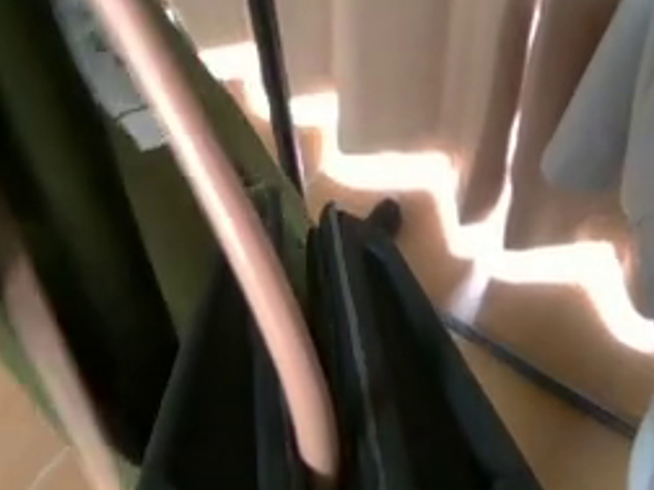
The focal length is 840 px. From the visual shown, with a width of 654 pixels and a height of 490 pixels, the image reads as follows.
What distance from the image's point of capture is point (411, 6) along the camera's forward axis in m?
1.073

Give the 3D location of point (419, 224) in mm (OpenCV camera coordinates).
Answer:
(139, -30, 1340)

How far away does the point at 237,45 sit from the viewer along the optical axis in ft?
4.482

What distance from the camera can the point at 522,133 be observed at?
1.100 m

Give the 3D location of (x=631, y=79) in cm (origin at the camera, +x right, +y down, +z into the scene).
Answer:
(26.5, -14.4, 77.8)

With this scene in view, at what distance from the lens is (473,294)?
4.174 feet

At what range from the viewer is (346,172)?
1401 mm

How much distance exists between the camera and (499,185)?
1.237m

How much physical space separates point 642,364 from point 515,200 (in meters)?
0.278

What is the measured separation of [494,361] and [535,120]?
13.81 inches

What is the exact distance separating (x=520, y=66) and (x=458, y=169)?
27.3 centimetres

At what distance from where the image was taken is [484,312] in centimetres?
125.7

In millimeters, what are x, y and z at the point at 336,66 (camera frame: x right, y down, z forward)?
(11, -255, 1237)

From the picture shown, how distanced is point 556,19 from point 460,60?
0.190 metres

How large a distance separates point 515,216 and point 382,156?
0.252 m

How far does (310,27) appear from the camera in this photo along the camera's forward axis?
121.2 centimetres

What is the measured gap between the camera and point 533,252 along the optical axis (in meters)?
1.292
